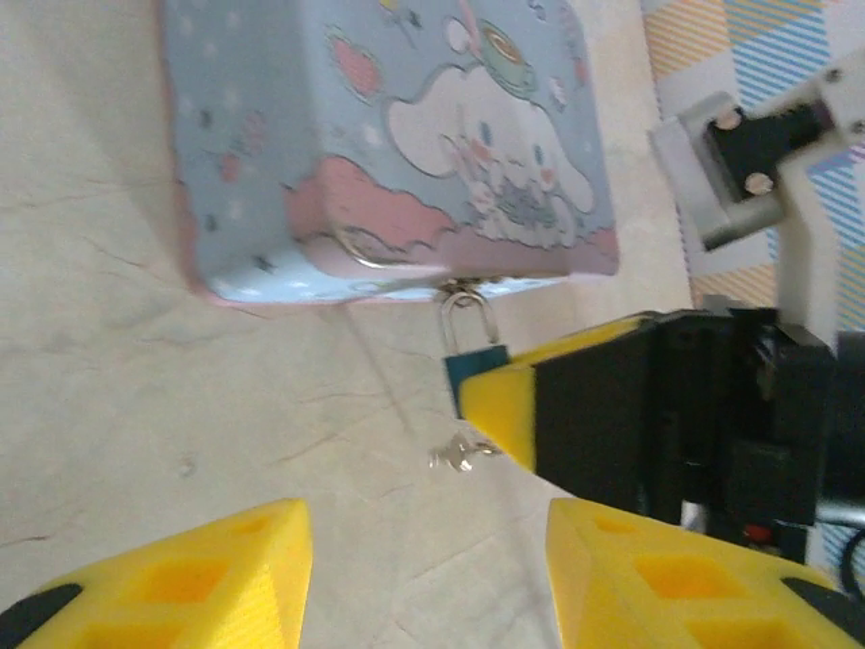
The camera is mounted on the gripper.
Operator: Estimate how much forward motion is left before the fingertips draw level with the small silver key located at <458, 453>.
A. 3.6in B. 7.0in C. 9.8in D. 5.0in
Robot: D.
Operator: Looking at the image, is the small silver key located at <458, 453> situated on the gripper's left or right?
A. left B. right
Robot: B.
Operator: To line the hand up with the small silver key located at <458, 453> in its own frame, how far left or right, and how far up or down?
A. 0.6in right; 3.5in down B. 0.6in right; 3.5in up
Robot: A.
